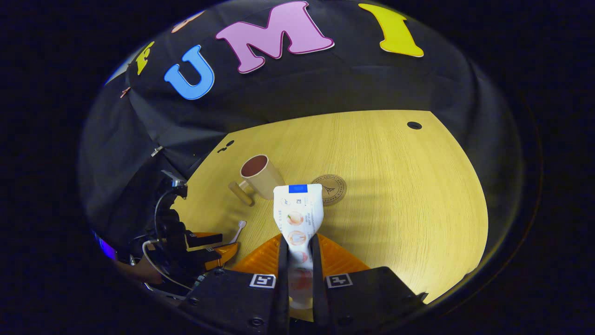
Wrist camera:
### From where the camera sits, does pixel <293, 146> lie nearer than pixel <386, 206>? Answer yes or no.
no

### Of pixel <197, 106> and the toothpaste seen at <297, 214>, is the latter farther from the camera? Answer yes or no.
no

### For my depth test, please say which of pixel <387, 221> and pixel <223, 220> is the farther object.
pixel <223, 220>

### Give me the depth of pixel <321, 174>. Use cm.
36.7 centimeters

